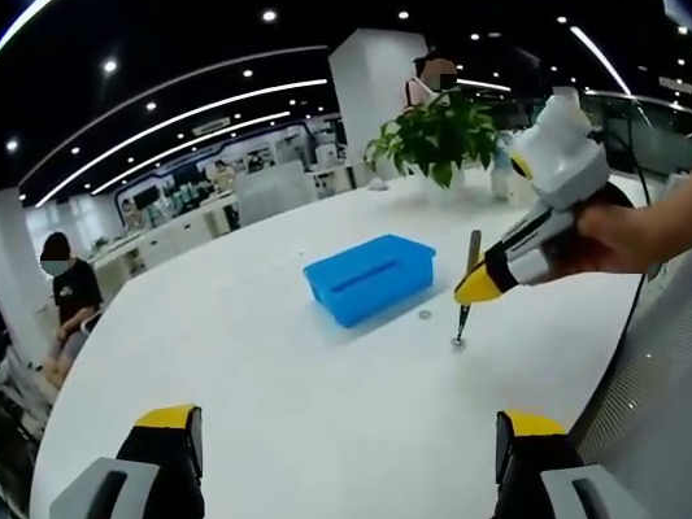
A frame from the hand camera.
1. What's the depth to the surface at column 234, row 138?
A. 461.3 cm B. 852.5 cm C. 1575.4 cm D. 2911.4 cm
A. 461.3 cm
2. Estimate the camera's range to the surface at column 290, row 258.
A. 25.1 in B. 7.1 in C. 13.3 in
A. 25.1 in
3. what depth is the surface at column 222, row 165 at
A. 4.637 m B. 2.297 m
A. 4.637 m
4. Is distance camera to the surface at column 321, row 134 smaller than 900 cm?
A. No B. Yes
B. Yes
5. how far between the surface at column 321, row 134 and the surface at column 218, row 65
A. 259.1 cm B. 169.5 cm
A. 259.1 cm
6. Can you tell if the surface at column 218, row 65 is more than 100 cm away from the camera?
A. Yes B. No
A. Yes
